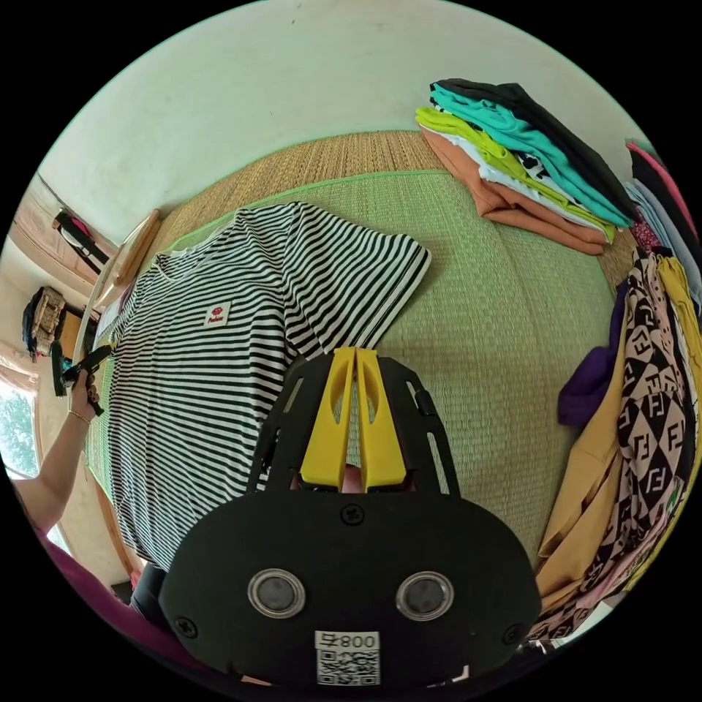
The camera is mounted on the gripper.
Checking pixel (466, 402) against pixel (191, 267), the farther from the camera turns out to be pixel (191, 267).
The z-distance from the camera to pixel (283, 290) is 217 mm.
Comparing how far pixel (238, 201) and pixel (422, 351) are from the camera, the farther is pixel (238, 201).
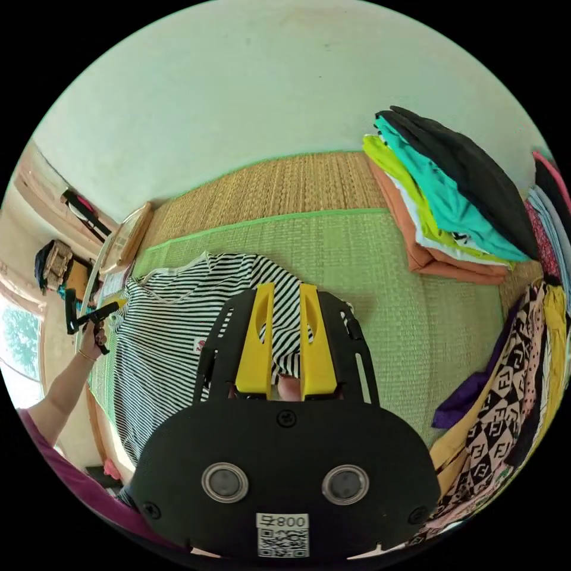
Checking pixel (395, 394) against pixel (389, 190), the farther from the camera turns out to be pixel (389, 190).
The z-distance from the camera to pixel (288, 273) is 280 mm.
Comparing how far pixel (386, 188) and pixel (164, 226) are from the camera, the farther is pixel (164, 226).
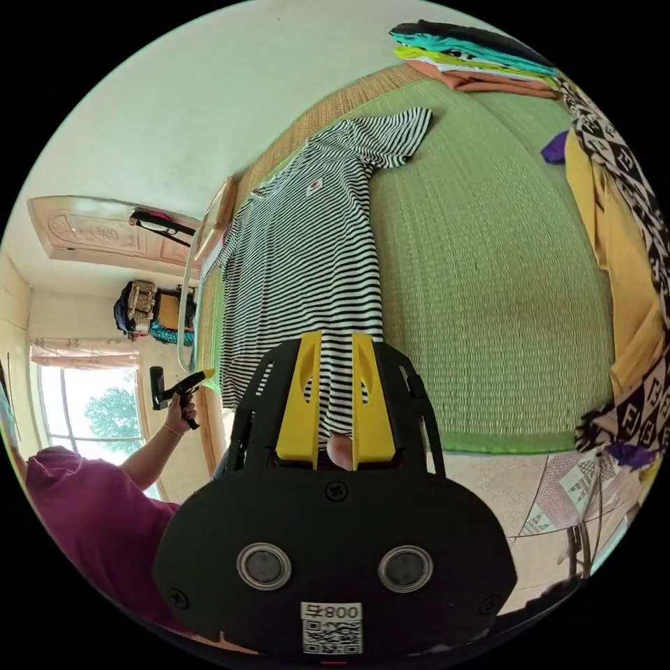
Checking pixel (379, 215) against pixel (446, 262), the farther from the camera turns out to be pixel (379, 215).
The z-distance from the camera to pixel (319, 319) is 279 mm.
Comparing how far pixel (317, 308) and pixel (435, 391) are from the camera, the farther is pixel (317, 308).
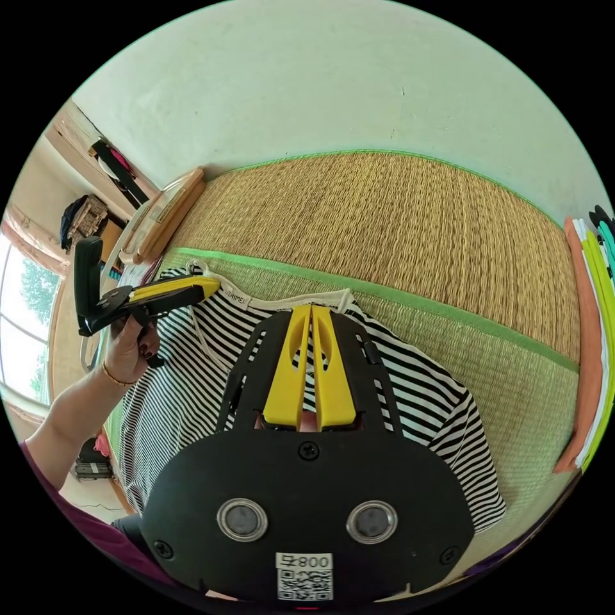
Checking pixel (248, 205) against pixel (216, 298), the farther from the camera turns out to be pixel (248, 205).
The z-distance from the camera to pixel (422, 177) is 187 mm.
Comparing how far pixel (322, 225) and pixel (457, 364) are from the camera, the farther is pixel (322, 225).
